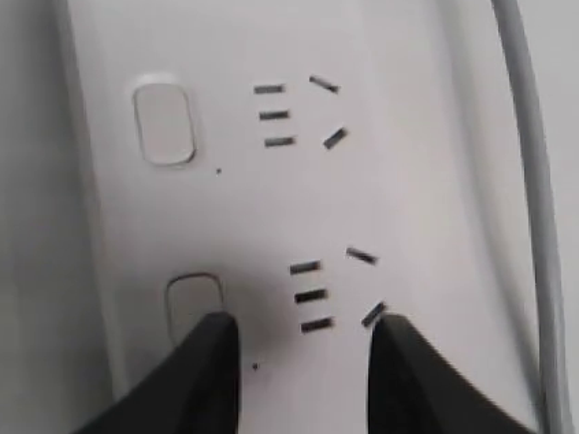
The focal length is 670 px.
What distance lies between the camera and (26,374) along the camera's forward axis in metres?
0.15

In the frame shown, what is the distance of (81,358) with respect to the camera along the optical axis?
0.513 ft

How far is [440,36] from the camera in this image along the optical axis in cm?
21.2

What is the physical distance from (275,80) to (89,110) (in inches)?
1.67

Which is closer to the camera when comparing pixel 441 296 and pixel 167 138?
pixel 167 138

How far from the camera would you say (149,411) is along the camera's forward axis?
0.08 meters

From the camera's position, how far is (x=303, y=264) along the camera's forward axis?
5.91 inches

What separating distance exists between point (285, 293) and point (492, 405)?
0.07 m

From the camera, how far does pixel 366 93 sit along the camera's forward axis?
165 mm

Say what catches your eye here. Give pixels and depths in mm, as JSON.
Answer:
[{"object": "switch", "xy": [188, 297], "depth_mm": 140}]

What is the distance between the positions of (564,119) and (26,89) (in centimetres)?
16.5

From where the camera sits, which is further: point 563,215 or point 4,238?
point 563,215

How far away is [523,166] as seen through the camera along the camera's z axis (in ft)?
0.69

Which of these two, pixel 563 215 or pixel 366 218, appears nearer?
pixel 366 218

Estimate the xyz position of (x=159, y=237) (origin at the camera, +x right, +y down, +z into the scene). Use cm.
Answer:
(-2.7, 0.4, 14.1)

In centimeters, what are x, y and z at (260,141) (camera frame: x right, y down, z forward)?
(-0.6, -1.7, 15.2)

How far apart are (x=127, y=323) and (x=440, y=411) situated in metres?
0.07

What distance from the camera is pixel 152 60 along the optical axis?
0.15 metres
